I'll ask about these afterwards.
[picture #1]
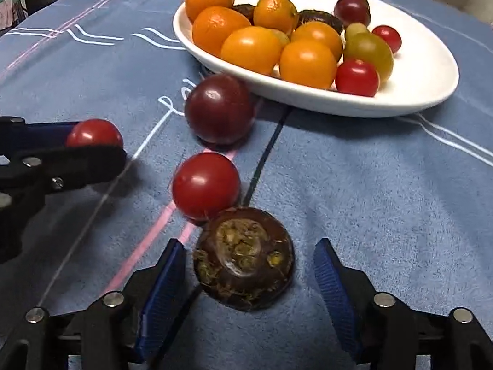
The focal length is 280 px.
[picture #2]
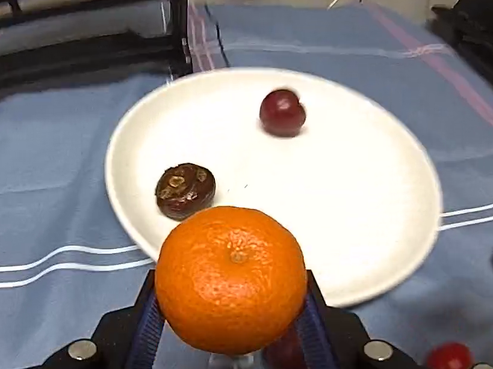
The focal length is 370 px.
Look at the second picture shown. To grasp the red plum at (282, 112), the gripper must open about 4 centimeters.
